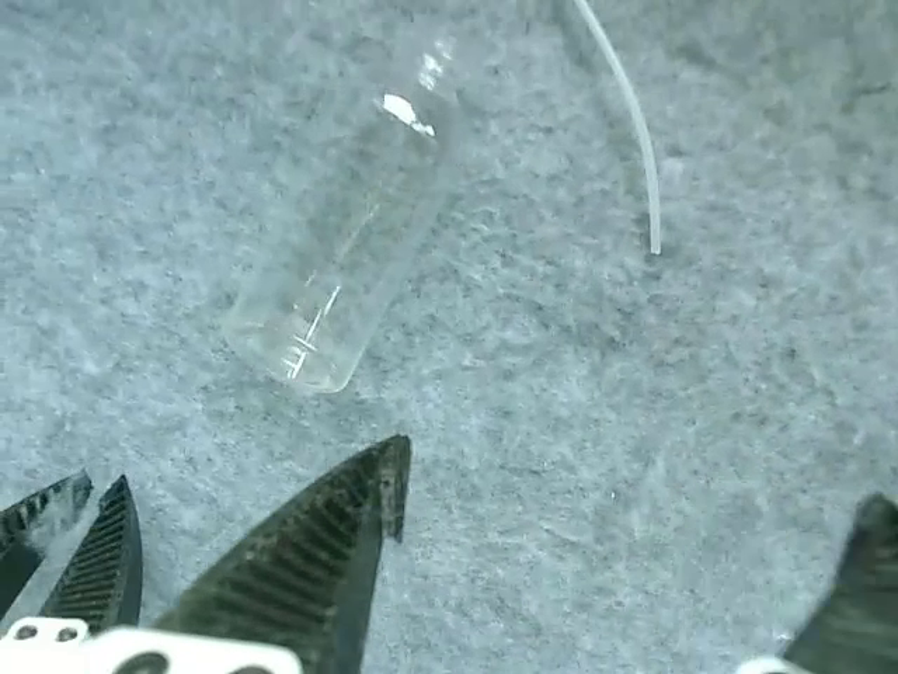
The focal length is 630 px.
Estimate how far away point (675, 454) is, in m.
0.214
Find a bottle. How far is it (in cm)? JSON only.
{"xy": [303, 316], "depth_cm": 21.9}
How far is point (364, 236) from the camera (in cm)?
21.3
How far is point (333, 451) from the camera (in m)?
0.225
